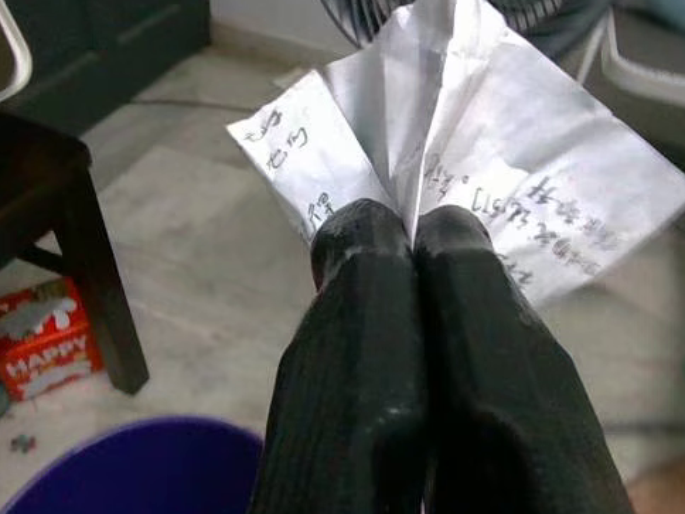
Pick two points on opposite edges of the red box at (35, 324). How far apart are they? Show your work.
Actual size ≈ 15.3 cm
Opposite edges: (24, 289), (57, 387)
Apparent size = sqrt((57 - 24)^2 + (387 - 289)^2) = 103 px
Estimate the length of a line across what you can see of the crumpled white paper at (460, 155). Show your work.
Actual size ≈ 6.5 cm
Opposite edges: (379, 39), (559, 295)
Apparent size = sqrt((559 - 379)^2 + (295 - 39)^2) = 313 px
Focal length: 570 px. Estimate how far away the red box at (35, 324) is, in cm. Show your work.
Depth = focal length * actual size / apparent size = 570 * 15.3 / 103 = 84.7 cm
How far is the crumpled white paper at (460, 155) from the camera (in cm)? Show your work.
Depth = focal length * actual size / apparent size = 570 * 6.5 / 313 = 11.8 cm
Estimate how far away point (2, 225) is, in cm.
51.8
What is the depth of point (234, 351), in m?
0.913
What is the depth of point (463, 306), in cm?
6.7
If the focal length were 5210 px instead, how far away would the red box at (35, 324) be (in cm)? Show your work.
Depth = focal length * actual size / apparent size = 5210 * 15.3 / 103 = 773.9 cm
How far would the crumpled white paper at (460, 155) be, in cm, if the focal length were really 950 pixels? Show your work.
Depth = focal length * actual size / apparent size = 950 * 6.5 / 313 = 19.7 cm
